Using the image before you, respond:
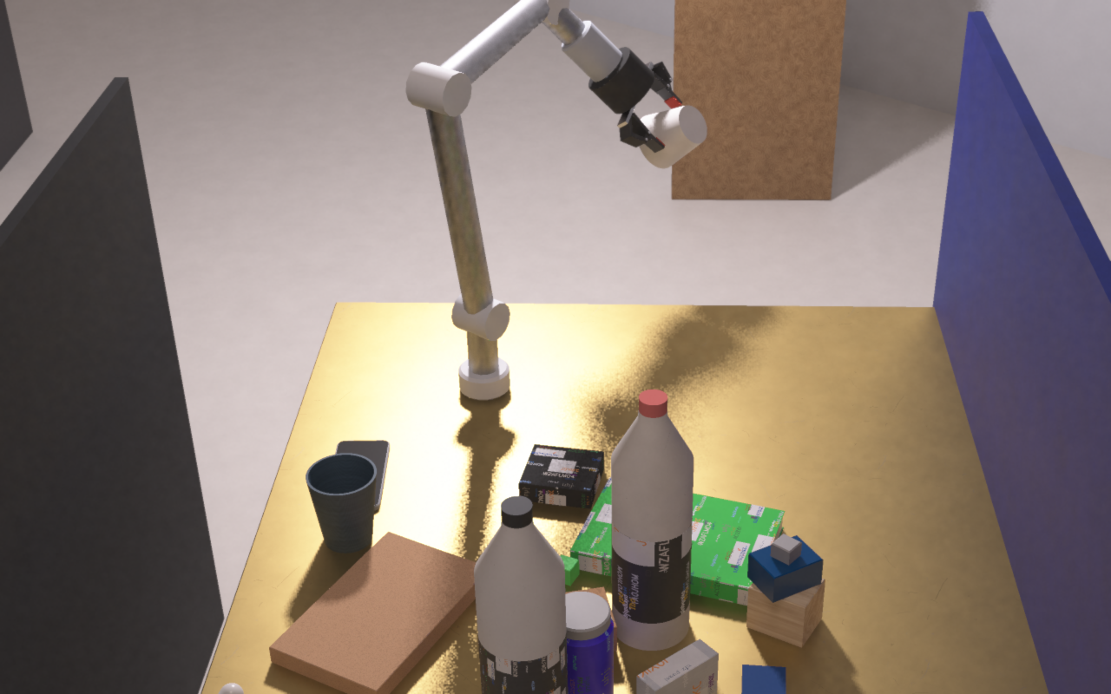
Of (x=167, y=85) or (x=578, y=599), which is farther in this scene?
(x=167, y=85)

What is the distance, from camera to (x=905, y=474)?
2.01 metres

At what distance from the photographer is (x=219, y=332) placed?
364.5cm

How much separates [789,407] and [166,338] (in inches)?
38.63

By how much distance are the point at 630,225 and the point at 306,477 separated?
2286 millimetres

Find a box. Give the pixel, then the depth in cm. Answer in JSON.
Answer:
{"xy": [562, 475], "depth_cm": 198.0}

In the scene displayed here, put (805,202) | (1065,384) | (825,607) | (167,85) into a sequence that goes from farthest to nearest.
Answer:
(167,85) > (805,202) > (825,607) > (1065,384)

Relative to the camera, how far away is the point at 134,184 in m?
2.29

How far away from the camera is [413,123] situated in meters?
4.64

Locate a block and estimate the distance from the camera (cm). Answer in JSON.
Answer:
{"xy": [785, 549], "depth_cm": 171.0}

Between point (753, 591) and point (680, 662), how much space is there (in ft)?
0.52

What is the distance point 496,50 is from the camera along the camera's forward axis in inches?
80.74

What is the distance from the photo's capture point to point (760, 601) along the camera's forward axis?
1743 millimetres

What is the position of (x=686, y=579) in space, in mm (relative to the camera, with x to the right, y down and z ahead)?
(144, 255, 1717)

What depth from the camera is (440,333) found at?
2.34 meters

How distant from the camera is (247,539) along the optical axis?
299.1 centimetres

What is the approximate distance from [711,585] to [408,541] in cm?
36.7

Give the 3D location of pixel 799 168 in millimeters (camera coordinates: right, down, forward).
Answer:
(642, -468, 4105)

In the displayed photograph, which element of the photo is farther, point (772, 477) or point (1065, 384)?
point (772, 477)
